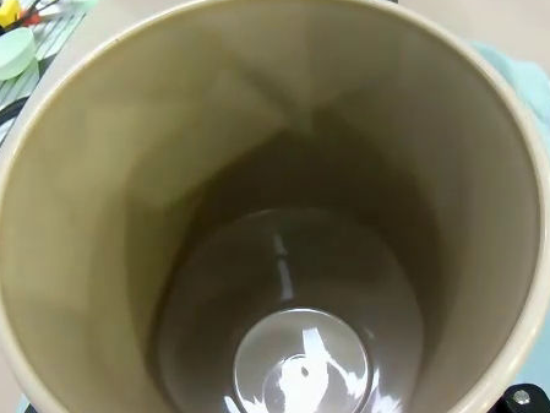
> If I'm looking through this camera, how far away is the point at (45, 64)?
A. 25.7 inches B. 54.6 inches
A
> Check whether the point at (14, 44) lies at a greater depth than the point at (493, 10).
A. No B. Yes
B
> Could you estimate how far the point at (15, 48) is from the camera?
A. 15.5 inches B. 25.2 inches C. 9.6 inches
B
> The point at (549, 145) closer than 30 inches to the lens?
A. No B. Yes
B
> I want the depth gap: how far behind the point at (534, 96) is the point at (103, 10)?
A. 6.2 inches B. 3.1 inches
A
